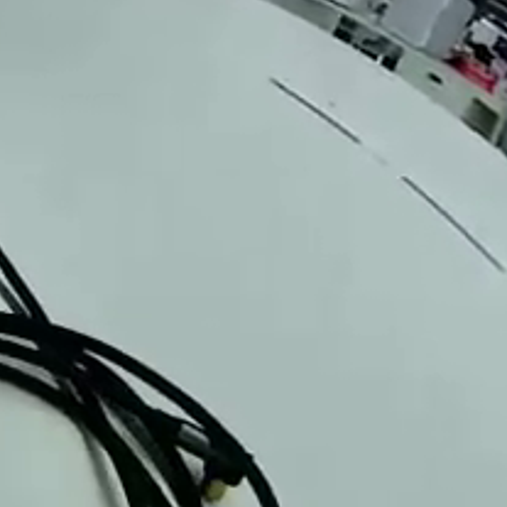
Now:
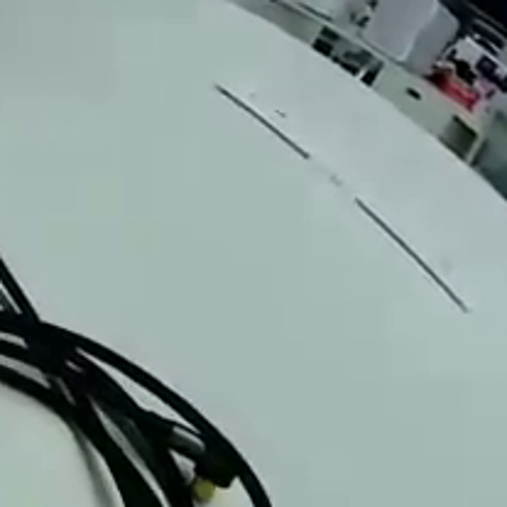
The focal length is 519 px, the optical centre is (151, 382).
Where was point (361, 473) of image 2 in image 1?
[424, 384]
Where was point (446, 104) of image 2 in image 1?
[467, 86]
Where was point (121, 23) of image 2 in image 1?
[165, 20]
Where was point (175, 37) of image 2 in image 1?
[215, 33]
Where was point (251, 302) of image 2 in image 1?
[322, 252]
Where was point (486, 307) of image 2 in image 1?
out of view
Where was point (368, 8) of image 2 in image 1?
out of view
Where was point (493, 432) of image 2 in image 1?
out of view
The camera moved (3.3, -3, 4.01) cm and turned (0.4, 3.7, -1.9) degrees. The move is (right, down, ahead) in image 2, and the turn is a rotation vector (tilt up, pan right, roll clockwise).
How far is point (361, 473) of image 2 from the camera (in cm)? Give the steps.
Match in image 1: (424, 384)
Lens distortion: too large to triangulate
Depth by eye ≈ 19.4 cm
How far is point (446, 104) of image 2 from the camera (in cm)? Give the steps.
Match in image 1: (467, 86)
Lens distortion: too large to triangulate
Depth by eye ≈ 176.0 cm
